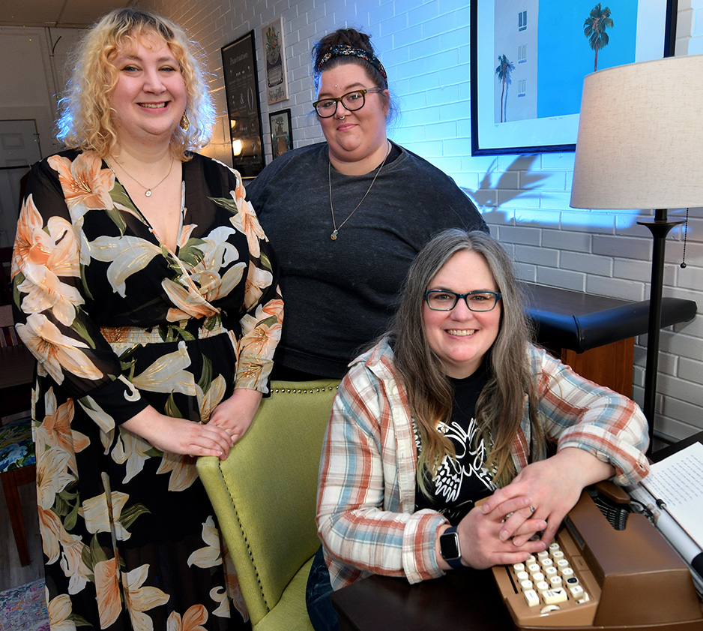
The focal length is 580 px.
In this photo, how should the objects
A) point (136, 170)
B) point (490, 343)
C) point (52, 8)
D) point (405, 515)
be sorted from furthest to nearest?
point (52, 8), point (136, 170), point (490, 343), point (405, 515)

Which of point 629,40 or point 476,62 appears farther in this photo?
point 476,62

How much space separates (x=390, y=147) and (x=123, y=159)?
32.2 inches

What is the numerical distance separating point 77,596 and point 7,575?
1193 millimetres

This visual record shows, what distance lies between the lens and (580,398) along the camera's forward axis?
1218 mm

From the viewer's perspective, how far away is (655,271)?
157 centimetres

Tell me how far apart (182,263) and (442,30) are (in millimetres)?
1947

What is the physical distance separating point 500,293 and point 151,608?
1.22m

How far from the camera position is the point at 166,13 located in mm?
6434

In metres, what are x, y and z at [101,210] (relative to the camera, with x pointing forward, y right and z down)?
(1.36, -0.58, -0.24)

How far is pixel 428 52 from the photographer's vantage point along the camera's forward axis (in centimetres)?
281

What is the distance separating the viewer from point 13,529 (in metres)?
2.45

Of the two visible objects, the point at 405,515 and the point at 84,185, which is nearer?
the point at 405,515

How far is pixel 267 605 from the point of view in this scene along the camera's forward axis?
1.25m

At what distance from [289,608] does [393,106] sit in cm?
147

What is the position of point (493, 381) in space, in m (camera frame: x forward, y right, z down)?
(1.23, 0.30, 0.14)

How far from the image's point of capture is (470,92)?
2576 mm

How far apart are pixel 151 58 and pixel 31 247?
0.52 m

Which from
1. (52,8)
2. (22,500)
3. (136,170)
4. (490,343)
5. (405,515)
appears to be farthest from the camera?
(52,8)

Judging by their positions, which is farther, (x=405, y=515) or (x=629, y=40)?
(x=629, y=40)

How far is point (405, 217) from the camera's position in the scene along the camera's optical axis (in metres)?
1.74

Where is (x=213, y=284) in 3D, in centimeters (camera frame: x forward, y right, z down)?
(144, -34, -8)

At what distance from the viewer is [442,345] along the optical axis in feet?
3.88
